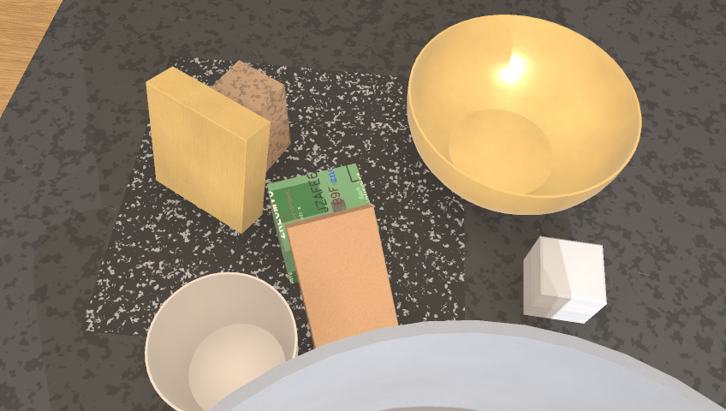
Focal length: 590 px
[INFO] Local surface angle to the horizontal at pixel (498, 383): 90 deg
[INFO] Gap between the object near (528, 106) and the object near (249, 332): 141mm
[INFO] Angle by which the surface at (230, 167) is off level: 75 deg
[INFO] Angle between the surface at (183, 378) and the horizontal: 73 deg
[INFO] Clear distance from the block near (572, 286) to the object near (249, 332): 160mm
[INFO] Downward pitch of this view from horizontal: 60 deg
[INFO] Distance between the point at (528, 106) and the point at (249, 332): 295mm
